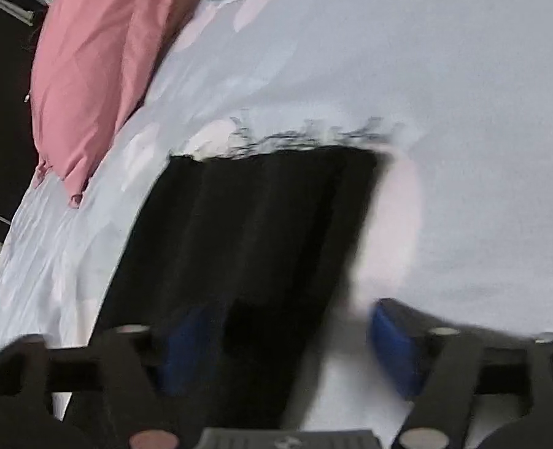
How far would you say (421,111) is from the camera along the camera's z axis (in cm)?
16.7

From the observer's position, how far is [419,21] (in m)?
0.188

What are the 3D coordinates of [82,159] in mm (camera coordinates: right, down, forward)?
(-234, -76, 517)

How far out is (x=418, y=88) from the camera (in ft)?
0.565

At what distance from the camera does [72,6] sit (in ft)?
1.637

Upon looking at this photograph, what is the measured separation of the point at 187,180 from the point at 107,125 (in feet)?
0.994

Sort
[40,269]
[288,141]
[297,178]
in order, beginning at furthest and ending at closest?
[40,269]
[288,141]
[297,178]

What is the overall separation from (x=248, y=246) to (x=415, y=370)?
0.304 ft

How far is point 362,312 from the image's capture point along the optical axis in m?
0.151

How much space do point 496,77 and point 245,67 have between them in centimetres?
20.6

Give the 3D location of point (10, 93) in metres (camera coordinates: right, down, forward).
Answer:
(-1.262, -0.601, 1.857)

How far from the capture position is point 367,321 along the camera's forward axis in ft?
0.485

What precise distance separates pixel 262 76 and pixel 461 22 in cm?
14.7

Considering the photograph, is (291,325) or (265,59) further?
(265,59)

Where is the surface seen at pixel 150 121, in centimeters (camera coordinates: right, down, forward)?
(-12.5, -10.1, 43.7)

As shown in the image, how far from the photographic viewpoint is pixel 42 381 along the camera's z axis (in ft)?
0.234

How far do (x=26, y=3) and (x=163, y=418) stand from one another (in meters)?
2.361

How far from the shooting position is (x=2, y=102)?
1.846 meters

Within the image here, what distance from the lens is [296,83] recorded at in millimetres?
249

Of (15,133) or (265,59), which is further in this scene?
(15,133)

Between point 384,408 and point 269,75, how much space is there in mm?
216

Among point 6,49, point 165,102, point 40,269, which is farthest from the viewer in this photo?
point 6,49

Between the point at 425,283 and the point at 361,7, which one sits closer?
the point at 425,283
